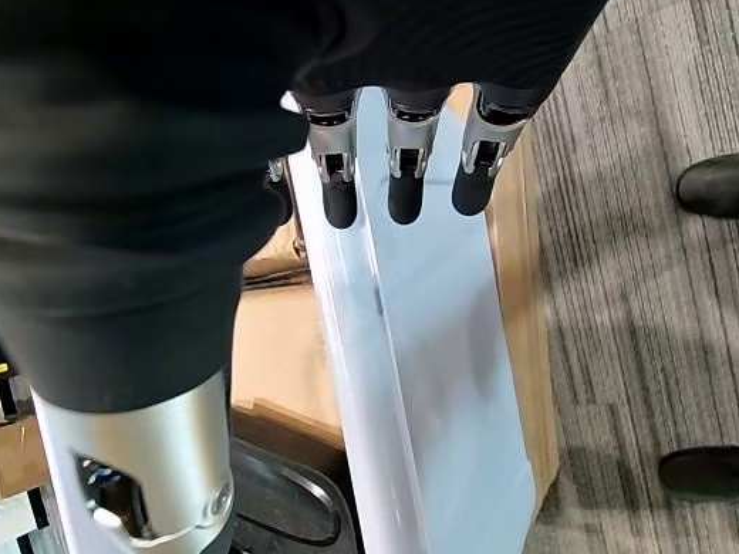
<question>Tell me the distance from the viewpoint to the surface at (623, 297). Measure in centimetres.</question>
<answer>56.9</answer>
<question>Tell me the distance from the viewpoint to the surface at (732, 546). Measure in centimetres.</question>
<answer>54.9</answer>
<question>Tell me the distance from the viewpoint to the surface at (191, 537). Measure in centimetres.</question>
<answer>7.8</answer>
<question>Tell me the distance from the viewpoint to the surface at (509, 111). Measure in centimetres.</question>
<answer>11.4</answer>
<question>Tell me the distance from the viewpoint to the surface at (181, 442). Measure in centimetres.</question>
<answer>7.0</answer>
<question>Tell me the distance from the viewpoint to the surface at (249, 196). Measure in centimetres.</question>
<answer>6.0</answer>
